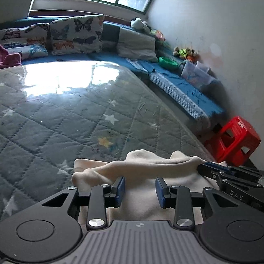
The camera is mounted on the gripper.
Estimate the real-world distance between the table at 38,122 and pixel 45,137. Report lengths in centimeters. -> About 3.9 centimeters
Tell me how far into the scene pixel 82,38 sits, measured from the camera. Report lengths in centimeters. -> About 138.0 centimeters
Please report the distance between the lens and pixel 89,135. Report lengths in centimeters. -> About 24.2 centimeters
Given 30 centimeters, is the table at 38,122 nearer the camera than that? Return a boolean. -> True
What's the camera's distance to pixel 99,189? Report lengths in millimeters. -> About 96 millimeters
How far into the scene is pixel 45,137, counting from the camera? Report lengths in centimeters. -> About 20.8 centimeters
